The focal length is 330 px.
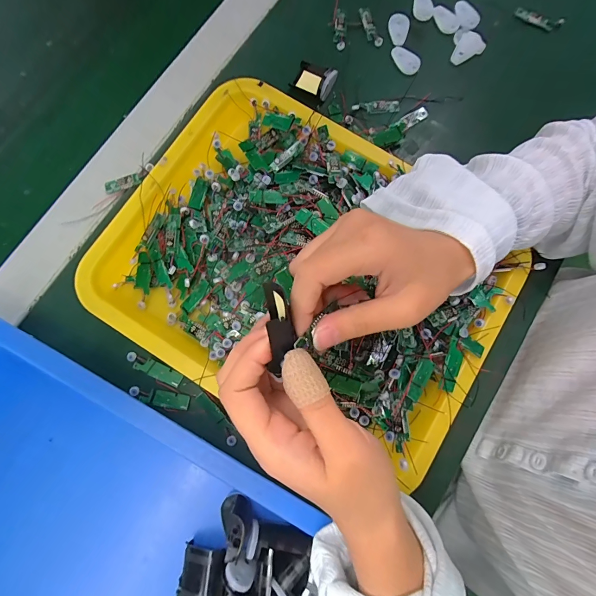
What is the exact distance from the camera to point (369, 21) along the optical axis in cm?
36.5

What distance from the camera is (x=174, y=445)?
9.87 inches

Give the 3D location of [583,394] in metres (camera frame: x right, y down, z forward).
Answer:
(0.185, 0.062, 0.215)

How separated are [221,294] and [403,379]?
0.565 feet

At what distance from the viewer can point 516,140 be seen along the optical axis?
0.944 meters

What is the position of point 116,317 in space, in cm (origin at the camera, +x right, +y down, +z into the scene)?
(-15.1, 1.6, 27.6)

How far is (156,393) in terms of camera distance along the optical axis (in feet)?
0.954

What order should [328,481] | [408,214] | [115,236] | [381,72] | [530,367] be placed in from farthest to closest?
1. [381,72]
2. [115,236]
3. [530,367]
4. [408,214]
5. [328,481]

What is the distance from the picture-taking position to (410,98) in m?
0.351

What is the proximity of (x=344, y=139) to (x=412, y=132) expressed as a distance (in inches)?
3.34

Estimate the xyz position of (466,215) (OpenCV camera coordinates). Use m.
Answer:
(0.107, -0.052, 0.210)

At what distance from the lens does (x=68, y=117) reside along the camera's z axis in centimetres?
35.3

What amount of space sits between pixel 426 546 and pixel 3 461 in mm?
423

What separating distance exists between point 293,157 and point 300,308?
0.189 m

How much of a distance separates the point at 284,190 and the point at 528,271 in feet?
0.726

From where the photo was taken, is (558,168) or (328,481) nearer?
(328,481)

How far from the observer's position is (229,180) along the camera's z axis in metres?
0.308

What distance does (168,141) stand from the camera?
33.4cm

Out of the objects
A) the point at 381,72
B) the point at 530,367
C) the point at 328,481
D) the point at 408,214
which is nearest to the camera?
the point at 328,481

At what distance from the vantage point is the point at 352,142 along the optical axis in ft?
1.012

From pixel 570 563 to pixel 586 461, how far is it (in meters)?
0.060

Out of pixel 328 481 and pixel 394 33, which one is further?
pixel 394 33

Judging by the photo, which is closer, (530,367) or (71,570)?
(530,367)
